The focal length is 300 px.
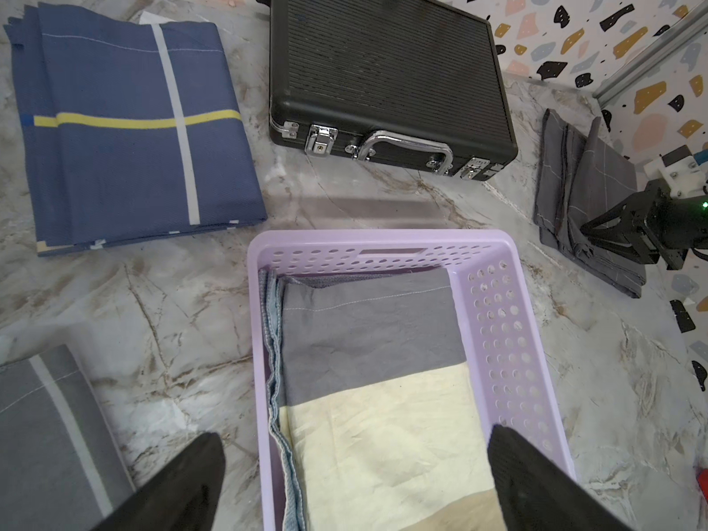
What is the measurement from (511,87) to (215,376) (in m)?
0.591

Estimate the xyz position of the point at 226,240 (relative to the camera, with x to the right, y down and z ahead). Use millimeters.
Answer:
(-120, -22, 284)

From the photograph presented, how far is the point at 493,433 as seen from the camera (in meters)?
0.092

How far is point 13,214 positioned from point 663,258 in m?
0.671

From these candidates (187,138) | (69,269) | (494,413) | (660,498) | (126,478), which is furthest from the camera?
(660,498)

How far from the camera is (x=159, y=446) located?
22.9 centimetres

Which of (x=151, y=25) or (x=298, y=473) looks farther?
(x=151, y=25)

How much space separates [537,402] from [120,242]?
0.387 meters

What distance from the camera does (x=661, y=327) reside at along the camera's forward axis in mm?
472

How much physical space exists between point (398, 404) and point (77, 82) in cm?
39.2

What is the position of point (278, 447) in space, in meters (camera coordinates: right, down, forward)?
(-0.059, 0.134, 0.233)

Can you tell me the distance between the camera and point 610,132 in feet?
2.048

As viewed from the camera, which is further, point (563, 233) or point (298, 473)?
point (563, 233)

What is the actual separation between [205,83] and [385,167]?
0.675 feet

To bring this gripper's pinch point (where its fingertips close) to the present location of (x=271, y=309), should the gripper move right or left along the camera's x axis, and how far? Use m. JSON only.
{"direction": "left", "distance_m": 0.070}

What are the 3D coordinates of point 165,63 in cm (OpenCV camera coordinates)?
(-18.4, -18.5, 29.6)

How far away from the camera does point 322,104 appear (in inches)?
11.15

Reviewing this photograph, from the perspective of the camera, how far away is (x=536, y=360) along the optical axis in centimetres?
27.1

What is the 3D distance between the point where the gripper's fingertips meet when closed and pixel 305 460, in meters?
0.179

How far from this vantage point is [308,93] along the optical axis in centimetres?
28.1

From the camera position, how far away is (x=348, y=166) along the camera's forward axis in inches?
13.79

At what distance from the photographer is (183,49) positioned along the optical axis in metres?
0.305

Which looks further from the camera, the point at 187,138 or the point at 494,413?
the point at 494,413

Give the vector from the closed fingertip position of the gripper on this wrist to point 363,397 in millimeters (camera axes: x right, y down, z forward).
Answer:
(8, 63, 180)

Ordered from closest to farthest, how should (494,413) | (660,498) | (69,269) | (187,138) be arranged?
(69,269) → (187,138) → (494,413) → (660,498)

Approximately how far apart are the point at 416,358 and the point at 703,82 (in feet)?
2.242

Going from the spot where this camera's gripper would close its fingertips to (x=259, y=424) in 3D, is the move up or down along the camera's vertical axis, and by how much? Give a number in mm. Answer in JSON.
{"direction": "down", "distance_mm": 47}
